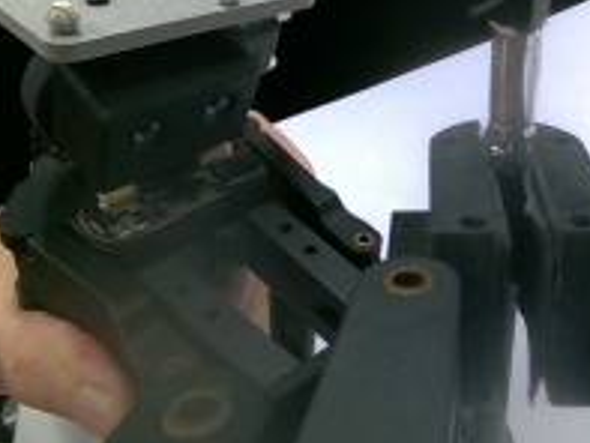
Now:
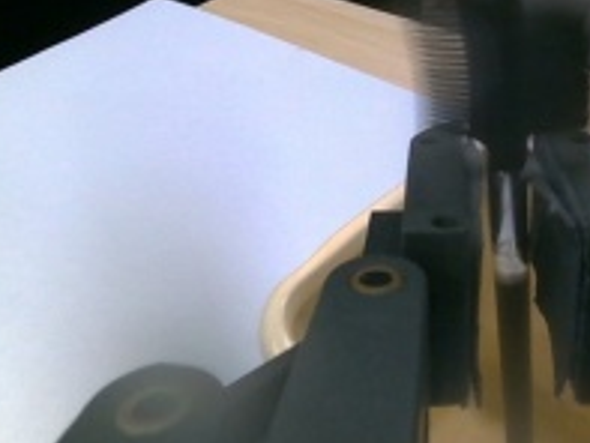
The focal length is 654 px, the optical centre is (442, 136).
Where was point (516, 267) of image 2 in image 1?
moved
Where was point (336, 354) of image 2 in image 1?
on the gripper
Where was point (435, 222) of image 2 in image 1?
on the gripper
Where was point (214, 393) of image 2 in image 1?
on the gripper
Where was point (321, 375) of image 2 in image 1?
on the gripper
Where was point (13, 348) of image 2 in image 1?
out of view
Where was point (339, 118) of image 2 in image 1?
out of view
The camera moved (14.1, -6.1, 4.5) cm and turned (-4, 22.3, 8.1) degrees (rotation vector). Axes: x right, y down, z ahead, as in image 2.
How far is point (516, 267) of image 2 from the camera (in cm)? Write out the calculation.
Same point in image 1: it moved, so can't triangulate
Depth by eye ~ 9.1 cm
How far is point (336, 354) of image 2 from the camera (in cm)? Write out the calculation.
Same point in image 1: it moves with the camera, so can't triangulate
Depth by eye ~ 5.9 cm
